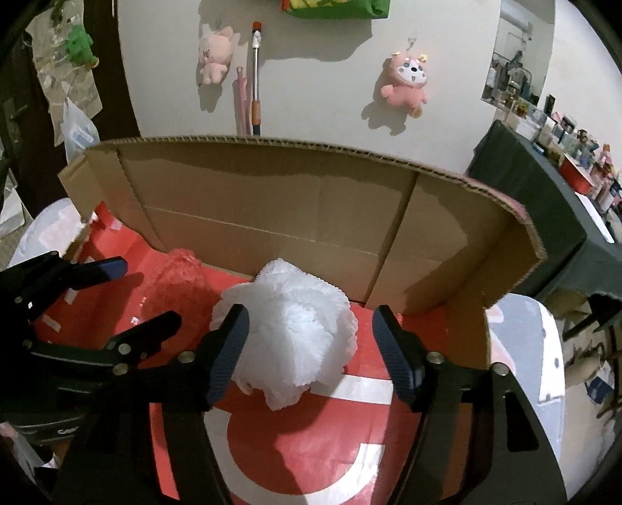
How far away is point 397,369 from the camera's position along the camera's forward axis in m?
0.079

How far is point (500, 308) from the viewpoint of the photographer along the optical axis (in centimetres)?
19.9

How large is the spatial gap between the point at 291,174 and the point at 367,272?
0.290 ft

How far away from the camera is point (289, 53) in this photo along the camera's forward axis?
69.8cm

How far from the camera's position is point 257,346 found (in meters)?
0.127

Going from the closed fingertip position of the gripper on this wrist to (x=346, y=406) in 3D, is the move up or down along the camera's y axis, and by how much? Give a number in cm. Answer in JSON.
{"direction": "down", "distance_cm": 8.3}

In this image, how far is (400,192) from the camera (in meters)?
0.113

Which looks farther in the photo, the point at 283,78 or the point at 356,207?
the point at 283,78

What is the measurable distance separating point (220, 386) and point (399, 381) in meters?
0.065

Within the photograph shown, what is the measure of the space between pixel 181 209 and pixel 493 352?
0.312 metres

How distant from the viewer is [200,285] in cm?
16.1

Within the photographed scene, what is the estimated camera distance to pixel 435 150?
34.73 inches

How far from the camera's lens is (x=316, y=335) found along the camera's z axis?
126mm

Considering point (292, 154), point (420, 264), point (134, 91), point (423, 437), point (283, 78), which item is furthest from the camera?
point (134, 91)

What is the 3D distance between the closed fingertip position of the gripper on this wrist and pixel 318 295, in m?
0.015

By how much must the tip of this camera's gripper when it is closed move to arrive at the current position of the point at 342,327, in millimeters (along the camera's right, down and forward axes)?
(19, 12, 11)

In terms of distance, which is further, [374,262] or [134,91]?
[134,91]

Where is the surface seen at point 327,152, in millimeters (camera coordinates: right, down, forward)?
(9, -46, 108)

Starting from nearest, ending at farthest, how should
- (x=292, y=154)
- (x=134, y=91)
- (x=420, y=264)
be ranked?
(x=292, y=154) → (x=420, y=264) → (x=134, y=91)

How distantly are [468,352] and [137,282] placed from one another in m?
0.298

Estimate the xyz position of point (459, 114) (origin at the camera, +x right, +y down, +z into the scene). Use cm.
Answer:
(60.8, -54.2, 71.9)

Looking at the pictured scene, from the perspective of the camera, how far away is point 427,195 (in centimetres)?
10.9

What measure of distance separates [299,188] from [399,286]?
0.103 m

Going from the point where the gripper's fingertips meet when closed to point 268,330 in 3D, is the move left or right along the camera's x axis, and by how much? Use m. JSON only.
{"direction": "left", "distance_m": 0.023}

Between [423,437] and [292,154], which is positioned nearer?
[423,437]

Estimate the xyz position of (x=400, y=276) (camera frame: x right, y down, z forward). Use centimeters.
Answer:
(6.5, 2.0, 16.0)

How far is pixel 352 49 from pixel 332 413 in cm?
99.9
